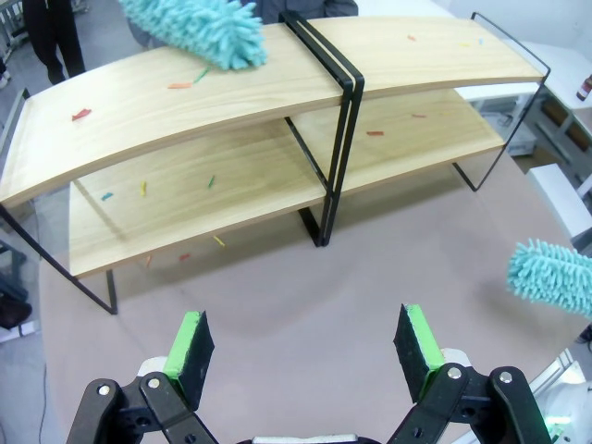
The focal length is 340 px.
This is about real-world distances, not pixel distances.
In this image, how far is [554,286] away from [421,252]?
0.274 m

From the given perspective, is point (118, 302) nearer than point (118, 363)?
No

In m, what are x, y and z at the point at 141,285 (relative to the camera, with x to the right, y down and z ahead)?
(-0.284, 0.107, 0.567)

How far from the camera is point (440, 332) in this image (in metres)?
0.547

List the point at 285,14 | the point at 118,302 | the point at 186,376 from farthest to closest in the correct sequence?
the point at 118,302 → the point at 285,14 → the point at 186,376

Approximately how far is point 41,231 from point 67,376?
57.07 inches

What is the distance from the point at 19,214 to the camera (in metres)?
1.523

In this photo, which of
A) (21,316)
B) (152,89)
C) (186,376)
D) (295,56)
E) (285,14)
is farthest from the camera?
(21,316)

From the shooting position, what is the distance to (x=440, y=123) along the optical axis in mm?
588

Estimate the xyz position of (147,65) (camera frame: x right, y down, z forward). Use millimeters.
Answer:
(-187, -204, 362)

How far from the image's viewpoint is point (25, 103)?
335mm

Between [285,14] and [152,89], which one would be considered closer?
[152,89]

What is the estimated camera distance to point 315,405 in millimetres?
481

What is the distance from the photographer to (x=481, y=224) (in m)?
0.667

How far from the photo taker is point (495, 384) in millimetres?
78

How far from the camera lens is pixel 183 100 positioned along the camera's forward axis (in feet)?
1.060

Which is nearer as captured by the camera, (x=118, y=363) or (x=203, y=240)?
(x=118, y=363)

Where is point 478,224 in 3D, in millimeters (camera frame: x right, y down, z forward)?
(402, -6, 667)

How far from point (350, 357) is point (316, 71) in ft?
1.419

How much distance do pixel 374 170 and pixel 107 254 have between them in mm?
421

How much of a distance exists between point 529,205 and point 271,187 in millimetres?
659

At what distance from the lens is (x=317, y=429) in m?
0.460

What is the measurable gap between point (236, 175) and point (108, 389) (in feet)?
1.445
